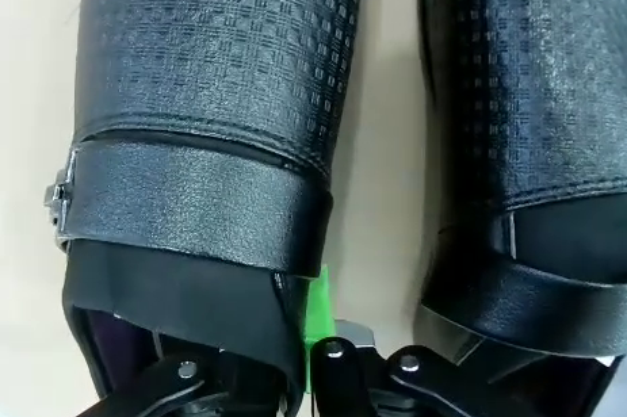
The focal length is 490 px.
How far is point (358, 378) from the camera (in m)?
0.093
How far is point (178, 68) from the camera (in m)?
0.103
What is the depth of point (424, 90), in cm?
17.3
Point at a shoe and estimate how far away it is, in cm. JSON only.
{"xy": [190, 195], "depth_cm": 9.8}
